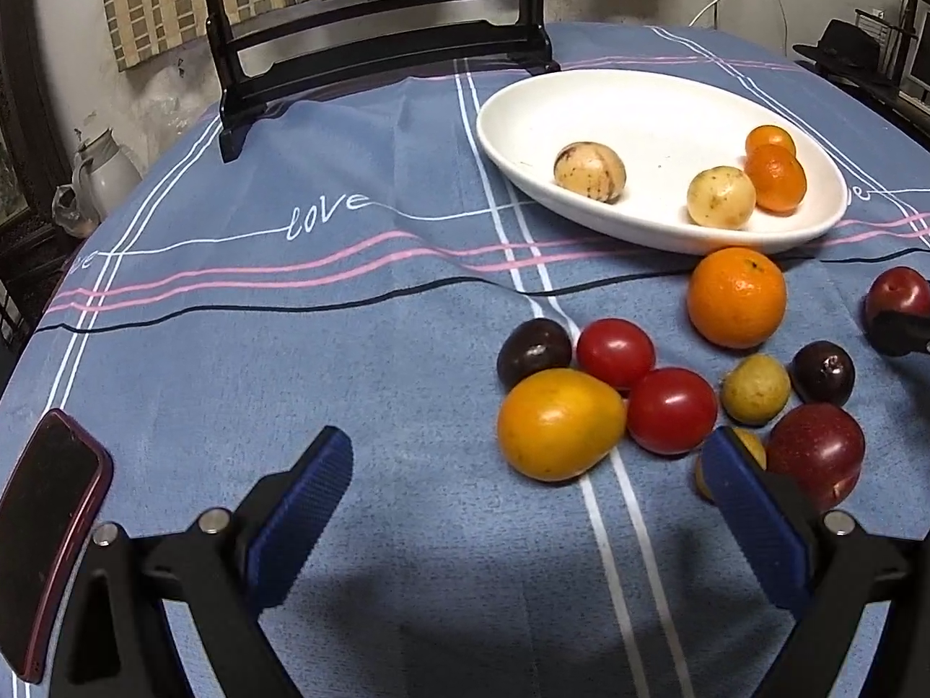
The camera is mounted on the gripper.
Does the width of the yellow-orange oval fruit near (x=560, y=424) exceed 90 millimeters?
no
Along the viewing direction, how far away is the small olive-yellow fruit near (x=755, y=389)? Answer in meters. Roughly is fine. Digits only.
0.15
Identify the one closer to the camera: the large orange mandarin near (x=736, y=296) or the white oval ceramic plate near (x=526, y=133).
large orange mandarin
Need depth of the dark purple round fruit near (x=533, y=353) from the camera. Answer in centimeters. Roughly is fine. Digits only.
16
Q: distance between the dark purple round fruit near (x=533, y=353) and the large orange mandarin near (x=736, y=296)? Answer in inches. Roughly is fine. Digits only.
3
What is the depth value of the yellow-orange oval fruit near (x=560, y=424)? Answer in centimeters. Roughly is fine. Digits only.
13
